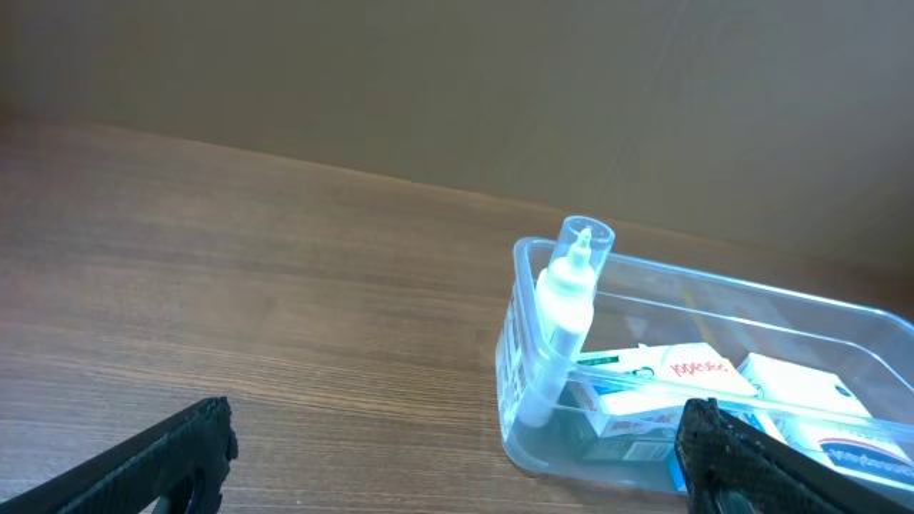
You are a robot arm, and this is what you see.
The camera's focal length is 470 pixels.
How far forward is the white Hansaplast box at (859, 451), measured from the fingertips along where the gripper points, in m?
approx. 0.15 metres
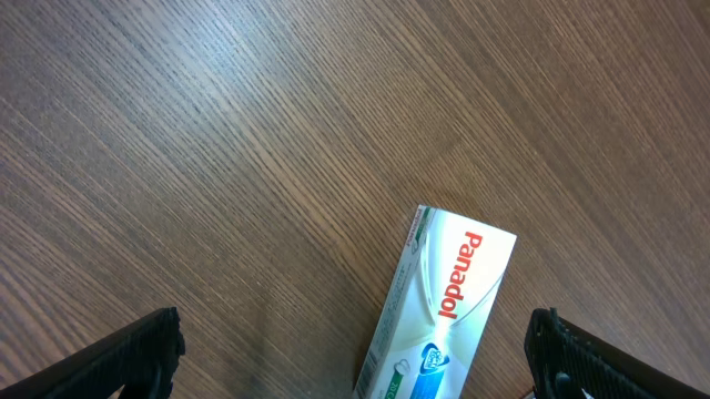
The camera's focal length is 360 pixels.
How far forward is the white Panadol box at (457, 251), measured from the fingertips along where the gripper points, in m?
approx. 0.09 metres
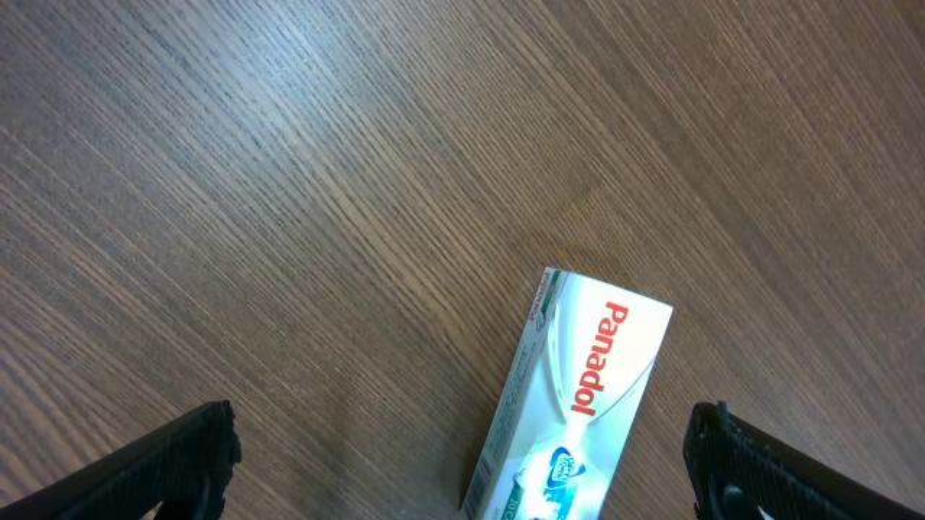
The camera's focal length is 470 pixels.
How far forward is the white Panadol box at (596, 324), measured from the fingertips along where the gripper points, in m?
approx. 0.09 metres
